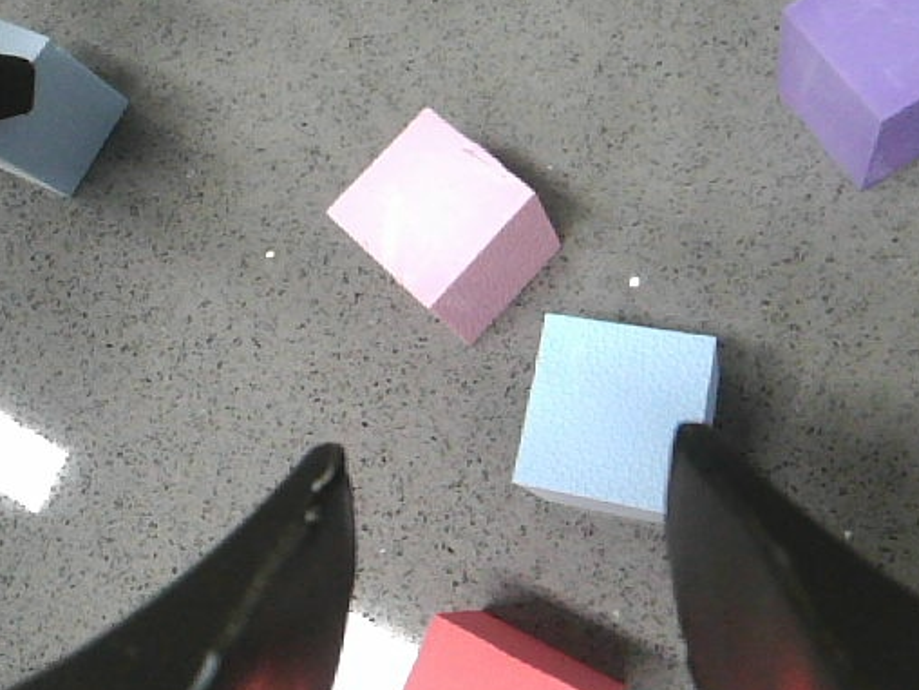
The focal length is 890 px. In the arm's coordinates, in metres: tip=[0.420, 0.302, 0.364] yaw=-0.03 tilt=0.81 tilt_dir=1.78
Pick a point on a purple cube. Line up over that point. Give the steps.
Purple cube: pixel (898, 51)
Where the gripper would land: (686, 605)
Gap right in the image: about 0.098 m
Gap up in the image: about 0.177 m
Image right, in the arm's axes = (cos(yaw), sin(yaw)) = (cos(-0.03), sin(-0.03)) = (1.000, -0.030)
Image up, in the arm's axes = (-sin(yaw), cos(yaw)) = (0.030, 1.000)
Move = gap right * image right + gap up * image up = 0.098 * (1.000, -0.030) + 0.177 * (0.030, 1.000) = (0.103, 0.174) m
Target = tip + move = (0.420, 0.302) + (0.103, 0.174) = (0.523, 0.476) m
Distance to move = sqrt(0.103^2 + 0.174^2) = 0.202 m
Lined up before the move (within 0.02 m)? 0.202 >= 0.02, so no
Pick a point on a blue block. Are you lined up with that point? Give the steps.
Blue block: pixel (617, 386)
Where the gripper would land: (686, 605)
Gap right in the image: about -0.010 m
Gap up in the image: about 0.064 m
Image right, in the arm's axes = (cos(yaw), sin(yaw)) = (cos(-0.03), sin(-0.03)) = (1.000, -0.030)
Image up, in the arm's axes = (-sin(yaw), cos(yaw)) = (0.030, 1.000)
Move = gap right * image right + gap up * image up = -0.010 * (1.000, -0.030) + 0.064 * (0.030, 1.000) = (-0.008, 0.064) m
Target = tip + move = (0.420, 0.302) + (-0.008, 0.064) = (0.412, 0.366) m
Distance to move = sqrt((-0.008)^2 + 0.064^2) = 0.064 m
Lined up (within 0.02 m)? 0.064 >= 0.02, so no
